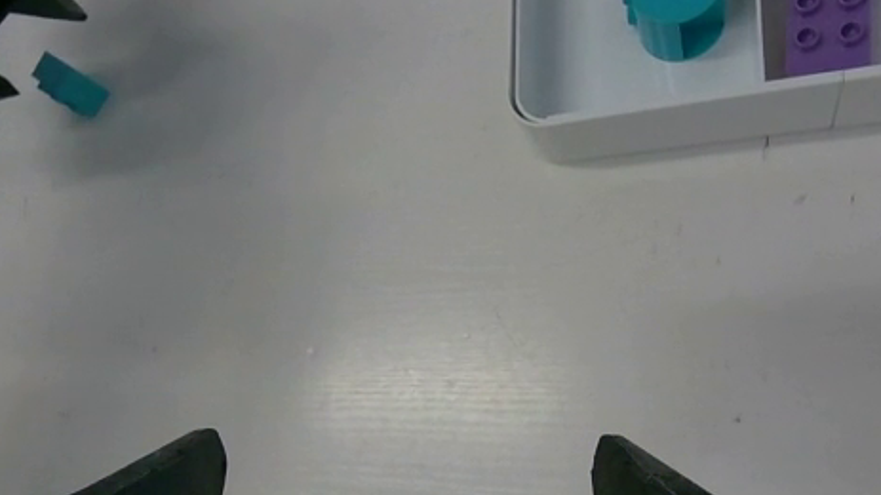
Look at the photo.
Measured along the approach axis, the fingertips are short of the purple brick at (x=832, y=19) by 0.22 m.
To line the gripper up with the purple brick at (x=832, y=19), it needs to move 0.17 m right.
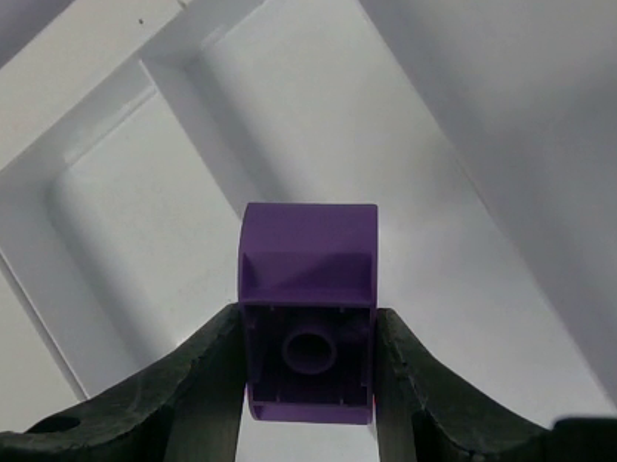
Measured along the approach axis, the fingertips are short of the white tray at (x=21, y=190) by 0.10 m.
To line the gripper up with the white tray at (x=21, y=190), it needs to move 0.14 m left.
